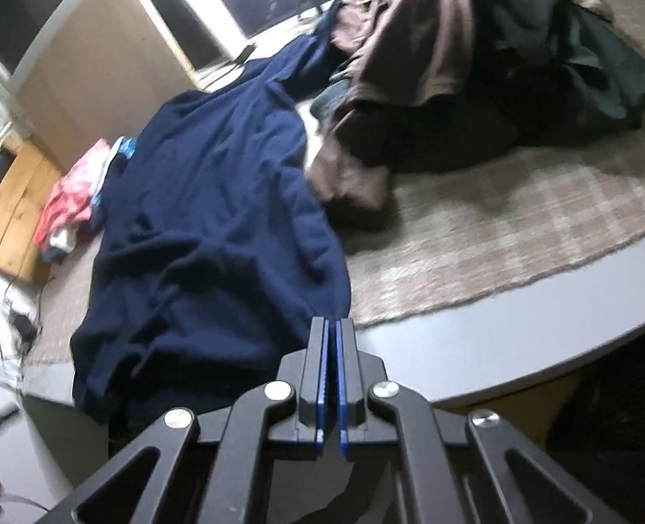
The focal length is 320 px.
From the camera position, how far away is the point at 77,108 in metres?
0.578

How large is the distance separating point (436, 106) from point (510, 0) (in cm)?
14.9

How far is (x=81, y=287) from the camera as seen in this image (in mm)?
497

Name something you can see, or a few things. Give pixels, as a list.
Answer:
- charger (21, 322)

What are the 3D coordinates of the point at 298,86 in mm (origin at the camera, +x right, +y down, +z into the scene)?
(-35, -246, 409)

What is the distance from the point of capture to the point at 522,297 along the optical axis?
204 mm

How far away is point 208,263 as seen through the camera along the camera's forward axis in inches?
11.58

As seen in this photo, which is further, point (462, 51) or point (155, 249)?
point (155, 249)

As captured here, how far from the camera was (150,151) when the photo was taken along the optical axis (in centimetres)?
54.4

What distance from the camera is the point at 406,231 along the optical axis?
27.4 cm

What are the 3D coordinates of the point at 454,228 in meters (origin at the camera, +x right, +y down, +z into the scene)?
(0.110, -0.027, 0.254)

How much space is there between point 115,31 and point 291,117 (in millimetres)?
511

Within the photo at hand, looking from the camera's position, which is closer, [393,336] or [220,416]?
[220,416]

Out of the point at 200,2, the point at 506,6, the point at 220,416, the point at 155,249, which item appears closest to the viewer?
the point at 220,416

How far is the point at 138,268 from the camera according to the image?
355 millimetres

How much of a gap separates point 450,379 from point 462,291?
0.067 m

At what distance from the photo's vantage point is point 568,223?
207mm

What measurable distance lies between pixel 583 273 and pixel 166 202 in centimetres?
48.0
